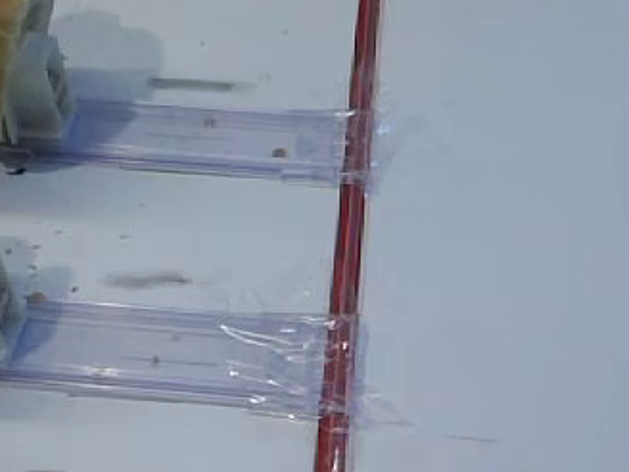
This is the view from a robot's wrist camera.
### What's the depth to the spot at pixel <238, 12>? Answer in centimeters. Round it. Leave out the unit.
46

### Which has the larger distance to the camera, the spot at pixel <330, 175> or the spot at pixel <608, 444>?
spot at pixel <330, 175>

### Say which is nearer to the lens: the spot at pixel <553, 348> or the spot at pixel <209, 2>.
spot at pixel <553, 348>

### How far is the spot at pixel <209, 2> to the spot at pixel <50, 432>? Answer in centimeters. Round it. Leave out the unit.
24

### How far away does the spot at pixel <530, 173> sit from the point where this was shot? Answer in centimeters. Round it. Leave out the unit.
40

### Camera distance of the spot at pixel <50, 432>? Answer in centimeters. Round it. Leave out the unit.
31

### Distance between the spot at pixel <238, 12> and the spot at pixel <330, 175> please
Answer in centimeters. Round it. Leave out the unit.
12

